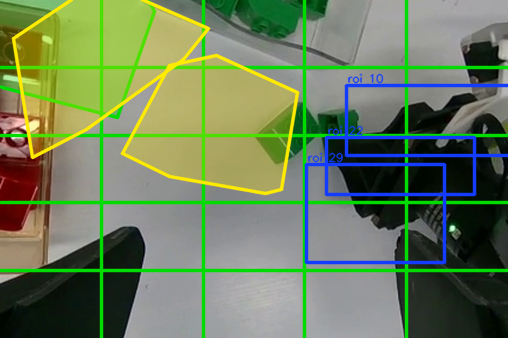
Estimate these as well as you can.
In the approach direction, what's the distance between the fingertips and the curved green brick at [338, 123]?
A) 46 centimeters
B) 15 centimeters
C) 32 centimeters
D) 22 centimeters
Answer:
D
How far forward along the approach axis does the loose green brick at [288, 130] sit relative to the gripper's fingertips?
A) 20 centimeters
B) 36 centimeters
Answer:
A
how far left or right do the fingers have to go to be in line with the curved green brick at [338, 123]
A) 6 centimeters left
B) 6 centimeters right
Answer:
B
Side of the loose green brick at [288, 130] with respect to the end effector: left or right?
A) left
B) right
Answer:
B
